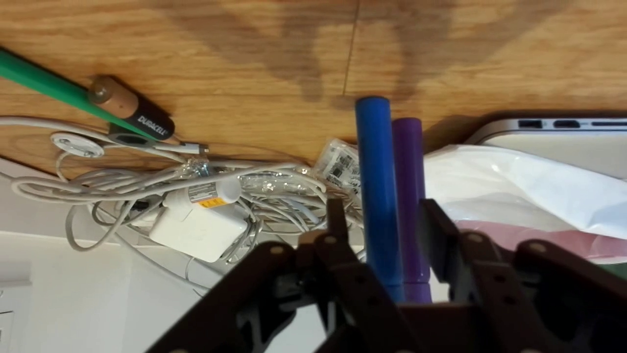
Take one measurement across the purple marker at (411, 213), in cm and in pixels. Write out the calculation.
Actual span: about 9.1 cm
Edges: (406, 118), (416, 284)
Span in pixels = sqrt((416 - 406)^2 + (284 - 118)^2) = 166 px
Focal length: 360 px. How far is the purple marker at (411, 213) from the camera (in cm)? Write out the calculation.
Depth = focal length * actual span / span in pixels = 360 * 9.1 / 166 = 19.7 cm
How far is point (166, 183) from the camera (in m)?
0.28
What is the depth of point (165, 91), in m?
0.17
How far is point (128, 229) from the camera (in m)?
0.41
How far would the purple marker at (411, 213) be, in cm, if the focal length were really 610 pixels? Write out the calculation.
Depth = focal length * actual span / span in pixels = 610 * 9.1 / 166 = 33.4 cm
